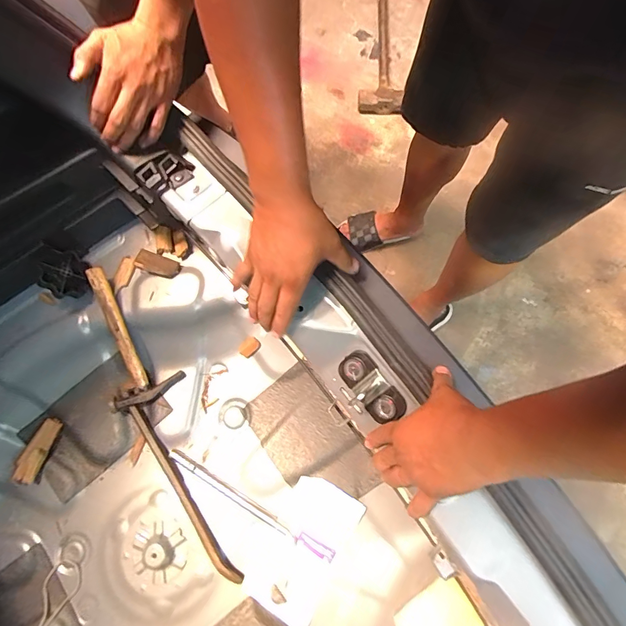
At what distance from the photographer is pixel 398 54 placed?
4.436 ft

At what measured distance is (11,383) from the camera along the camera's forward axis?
2.084 ft

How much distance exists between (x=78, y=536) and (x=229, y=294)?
18.17 inches

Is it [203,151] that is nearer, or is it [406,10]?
[203,151]

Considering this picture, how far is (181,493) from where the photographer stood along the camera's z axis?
0.63 metres

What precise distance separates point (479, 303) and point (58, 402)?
1065 mm

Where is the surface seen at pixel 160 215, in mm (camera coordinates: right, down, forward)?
(-235, -149, 597)

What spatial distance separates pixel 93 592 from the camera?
1.990ft

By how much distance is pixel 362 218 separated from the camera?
116.7cm

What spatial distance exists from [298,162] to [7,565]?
0.75 meters

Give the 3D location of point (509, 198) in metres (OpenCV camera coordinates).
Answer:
(0.302, -0.176, 0.597)

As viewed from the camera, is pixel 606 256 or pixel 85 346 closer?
pixel 85 346

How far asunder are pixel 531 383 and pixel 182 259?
37.79 inches

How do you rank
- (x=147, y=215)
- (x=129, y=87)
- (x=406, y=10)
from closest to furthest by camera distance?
(x=129, y=87)
(x=147, y=215)
(x=406, y=10)

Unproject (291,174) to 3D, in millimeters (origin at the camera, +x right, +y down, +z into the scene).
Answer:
(-23, -146, 409)

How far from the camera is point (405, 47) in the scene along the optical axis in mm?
1357

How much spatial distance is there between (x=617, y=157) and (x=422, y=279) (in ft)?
2.32

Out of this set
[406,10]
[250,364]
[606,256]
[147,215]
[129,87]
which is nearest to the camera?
[129,87]

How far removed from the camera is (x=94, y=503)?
25.37 inches

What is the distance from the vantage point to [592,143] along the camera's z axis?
1.612 ft

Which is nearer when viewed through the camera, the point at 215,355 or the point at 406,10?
the point at 215,355

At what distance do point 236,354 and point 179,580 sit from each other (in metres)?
0.36

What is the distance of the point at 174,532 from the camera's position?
612 mm
